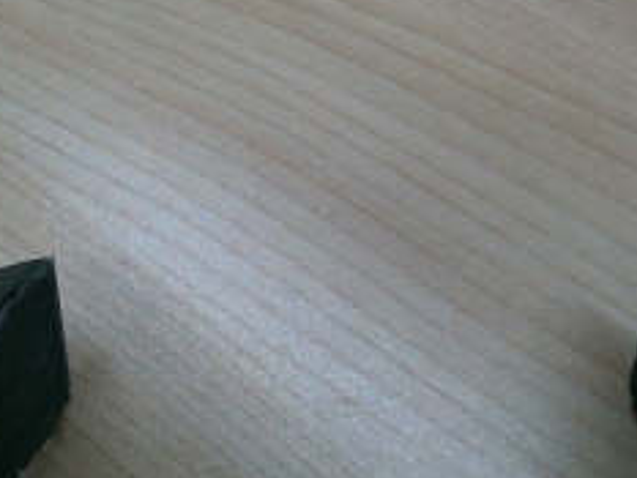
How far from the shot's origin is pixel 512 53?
0.423ft

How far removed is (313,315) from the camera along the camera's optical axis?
3.94 inches

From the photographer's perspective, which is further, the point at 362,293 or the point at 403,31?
the point at 403,31

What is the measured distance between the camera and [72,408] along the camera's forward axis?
0.09 metres

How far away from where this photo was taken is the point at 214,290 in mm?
101

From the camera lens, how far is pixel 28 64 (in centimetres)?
12.1

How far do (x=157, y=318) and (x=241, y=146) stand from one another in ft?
0.12

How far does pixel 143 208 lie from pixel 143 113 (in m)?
0.02

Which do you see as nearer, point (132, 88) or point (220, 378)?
point (220, 378)

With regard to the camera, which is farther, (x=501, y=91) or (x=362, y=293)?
(x=501, y=91)

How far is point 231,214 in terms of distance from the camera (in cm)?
10.8

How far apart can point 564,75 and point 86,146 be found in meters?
0.10

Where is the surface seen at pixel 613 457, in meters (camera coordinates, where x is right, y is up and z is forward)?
(0.045, -0.034, 0.092)

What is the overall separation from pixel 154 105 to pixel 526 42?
0.264 feet

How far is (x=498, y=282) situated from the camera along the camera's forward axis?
0.10 metres

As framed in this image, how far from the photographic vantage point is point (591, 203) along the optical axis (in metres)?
0.11

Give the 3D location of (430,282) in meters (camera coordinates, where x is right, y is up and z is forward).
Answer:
(0.019, -0.008, 0.104)

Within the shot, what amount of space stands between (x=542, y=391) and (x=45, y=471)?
0.257 feet

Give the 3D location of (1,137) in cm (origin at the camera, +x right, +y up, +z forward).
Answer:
(-6.2, 2.0, 11.3)

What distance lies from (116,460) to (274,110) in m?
0.07

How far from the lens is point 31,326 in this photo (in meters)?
0.07
